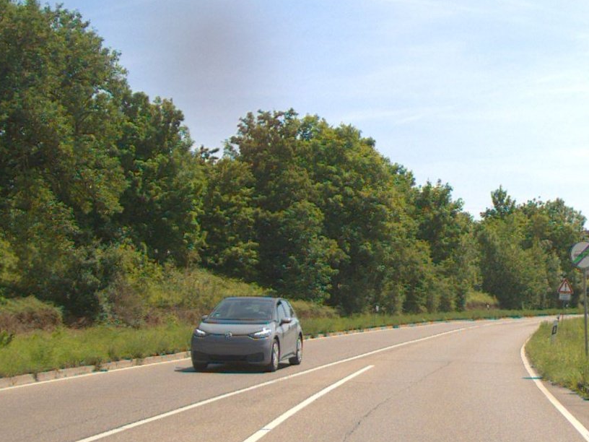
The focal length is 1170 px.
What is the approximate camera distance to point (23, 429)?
13842mm

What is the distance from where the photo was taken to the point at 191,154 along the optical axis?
187ft

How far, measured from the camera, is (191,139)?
57.9m

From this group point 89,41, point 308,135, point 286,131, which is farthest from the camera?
point 308,135

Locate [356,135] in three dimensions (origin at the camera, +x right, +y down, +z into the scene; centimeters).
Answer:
(404, -531, 7623)

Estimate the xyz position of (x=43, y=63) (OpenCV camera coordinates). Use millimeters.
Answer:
(-8011, -4801, 39040)

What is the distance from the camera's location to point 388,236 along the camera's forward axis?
77.0 m

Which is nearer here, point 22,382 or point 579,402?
point 579,402

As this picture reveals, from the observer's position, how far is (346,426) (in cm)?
1438

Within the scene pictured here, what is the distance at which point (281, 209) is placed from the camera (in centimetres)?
7405

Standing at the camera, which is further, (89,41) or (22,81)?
(89,41)

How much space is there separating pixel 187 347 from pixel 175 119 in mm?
27598

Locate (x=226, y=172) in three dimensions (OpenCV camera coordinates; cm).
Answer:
(-373, -257, 6592)

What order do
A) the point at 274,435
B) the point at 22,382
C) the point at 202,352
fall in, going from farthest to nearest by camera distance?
the point at 202,352
the point at 22,382
the point at 274,435

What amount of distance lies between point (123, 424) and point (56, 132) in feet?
77.8

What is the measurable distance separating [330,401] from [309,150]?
54385 millimetres

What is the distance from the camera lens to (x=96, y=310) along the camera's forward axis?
39402mm

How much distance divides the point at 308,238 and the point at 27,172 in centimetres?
2752

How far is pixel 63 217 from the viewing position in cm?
5031

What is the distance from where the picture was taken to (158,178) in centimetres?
6018

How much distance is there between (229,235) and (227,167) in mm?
3568

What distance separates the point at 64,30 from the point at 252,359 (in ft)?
52.5

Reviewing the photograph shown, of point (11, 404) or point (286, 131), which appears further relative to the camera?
point (286, 131)
